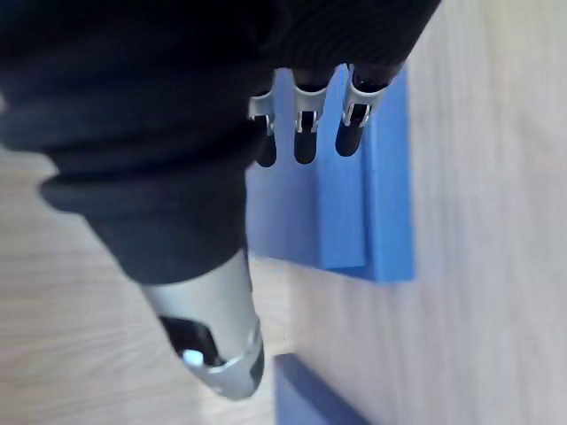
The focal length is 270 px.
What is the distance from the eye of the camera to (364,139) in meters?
0.21

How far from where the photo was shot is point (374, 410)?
247 mm

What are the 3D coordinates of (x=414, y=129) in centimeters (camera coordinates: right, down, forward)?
(10.2, -6.9, 19.7)

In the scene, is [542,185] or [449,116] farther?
[449,116]

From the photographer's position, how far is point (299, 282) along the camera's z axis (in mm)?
391

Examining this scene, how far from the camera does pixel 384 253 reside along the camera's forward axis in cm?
20.1

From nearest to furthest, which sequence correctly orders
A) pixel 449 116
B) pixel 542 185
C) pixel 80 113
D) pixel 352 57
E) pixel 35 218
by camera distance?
pixel 80 113 < pixel 352 57 < pixel 542 185 < pixel 449 116 < pixel 35 218

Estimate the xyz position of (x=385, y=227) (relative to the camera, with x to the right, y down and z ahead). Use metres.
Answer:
(0.083, 0.003, 0.201)

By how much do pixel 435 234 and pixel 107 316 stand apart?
36.5 centimetres

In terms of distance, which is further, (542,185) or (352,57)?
(542,185)

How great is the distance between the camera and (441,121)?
6.99 inches

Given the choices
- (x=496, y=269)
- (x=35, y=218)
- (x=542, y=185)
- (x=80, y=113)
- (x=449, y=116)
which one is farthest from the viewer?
(x=35, y=218)

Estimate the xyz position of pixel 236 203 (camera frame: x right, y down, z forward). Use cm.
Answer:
(-0.9, -0.5, 6.3)

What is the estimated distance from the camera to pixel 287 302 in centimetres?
41.7

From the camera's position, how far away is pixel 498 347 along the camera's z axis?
5.92 inches

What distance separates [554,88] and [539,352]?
130 mm

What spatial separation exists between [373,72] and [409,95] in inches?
5.50

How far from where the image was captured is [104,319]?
1.081 feet

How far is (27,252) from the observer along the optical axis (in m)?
0.30

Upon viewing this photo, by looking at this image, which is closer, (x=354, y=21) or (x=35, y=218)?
(x=354, y=21)

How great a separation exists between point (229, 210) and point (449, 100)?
182 millimetres

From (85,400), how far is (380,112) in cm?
44.0

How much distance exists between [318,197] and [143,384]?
0.33 meters
